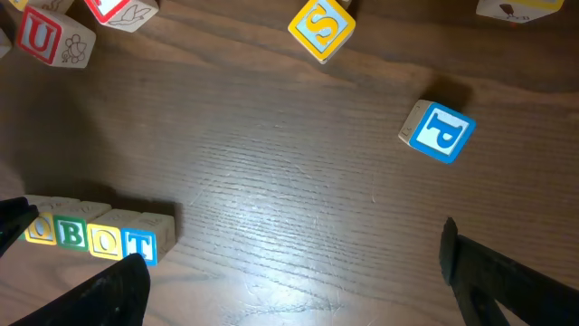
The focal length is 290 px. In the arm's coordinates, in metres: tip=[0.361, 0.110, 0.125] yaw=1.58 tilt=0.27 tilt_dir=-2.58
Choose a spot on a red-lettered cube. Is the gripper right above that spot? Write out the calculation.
Red-lettered cube: at (55, 39)
Where the gripper would land: (312, 172)
Error right in the image ≈ -0.172 m
Error up in the image ≈ 0.095 m
Image right, in the arm's axes = (cos(yaw), sin(yaw)) = (cos(1.58), sin(1.58)) = (-0.009, 1.000)
Image up, in the arm's axes = (-sin(yaw), cos(yaw)) = (-1.000, -0.009)
Move = error right * image right + error up * image up = -0.172 * (-0.009, 1.000) + 0.095 * (-1.000, -0.009) = (-0.093, -0.173) m
Goal = tip + move = (0.361, 0.110) + (-0.093, -0.173) = (0.268, -0.063) m
Length of the move = sqrt((-0.093)^2 + (-0.173)^2) = 0.196 m
Lined up (within 0.02 m)? 0.196 >= 0.02, so no
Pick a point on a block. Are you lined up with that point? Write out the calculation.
Block: at (437, 130)
Where the gripper would land: (312, 172)
Error right in the image ≈ 0.076 m
Error up in the image ≈ 0.037 m
Image right, in the arm's axes = (cos(yaw), sin(yaw)) = (cos(1.58), sin(1.58)) = (-0.009, 1.000)
Image up, in the arm's axes = (-sin(yaw), cos(yaw)) = (-1.000, -0.009)
Move = error right * image right + error up * image up = 0.076 * (-0.009, 1.000) + 0.037 * (-1.000, -0.009) = (-0.038, 0.076) m
Goal = tip + move = (0.361, 0.110) + (-0.038, 0.076) = (0.323, 0.186) m
Length of the move = sqrt((-0.038)^2 + 0.076^2) = 0.085 m
Lined up (within 0.02 m)? 0.085 >= 0.02, so no
